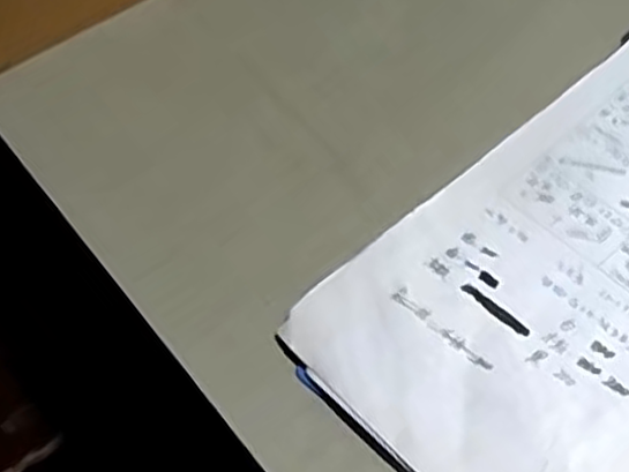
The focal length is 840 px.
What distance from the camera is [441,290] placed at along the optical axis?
0.41 metres

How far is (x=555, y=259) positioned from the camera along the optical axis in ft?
1.32

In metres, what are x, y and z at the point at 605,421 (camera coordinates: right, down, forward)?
(0.125, 0.080, 0.345)

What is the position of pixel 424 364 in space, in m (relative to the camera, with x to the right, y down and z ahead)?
(0.051, 0.059, 0.383)

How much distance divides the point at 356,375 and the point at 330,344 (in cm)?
2.0

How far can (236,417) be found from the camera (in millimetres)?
399

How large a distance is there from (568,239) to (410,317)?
0.294 ft

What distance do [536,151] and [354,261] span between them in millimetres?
116

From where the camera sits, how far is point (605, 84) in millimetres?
458

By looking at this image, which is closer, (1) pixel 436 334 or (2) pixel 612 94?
(1) pixel 436 334

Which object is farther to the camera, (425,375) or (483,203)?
(483,203)

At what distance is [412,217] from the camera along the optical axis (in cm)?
43.3

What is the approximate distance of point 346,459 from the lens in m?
0.38

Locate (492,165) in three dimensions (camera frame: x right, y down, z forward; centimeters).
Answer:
(9.5, -3.8, 44.4)

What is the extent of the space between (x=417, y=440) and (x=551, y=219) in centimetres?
13.6

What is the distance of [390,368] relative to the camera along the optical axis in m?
0.38

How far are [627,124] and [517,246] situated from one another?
0.325 ft

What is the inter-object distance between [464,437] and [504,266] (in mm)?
96

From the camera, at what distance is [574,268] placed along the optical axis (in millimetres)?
397

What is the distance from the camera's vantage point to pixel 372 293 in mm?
408

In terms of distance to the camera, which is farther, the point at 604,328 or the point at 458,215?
the point at 458,215
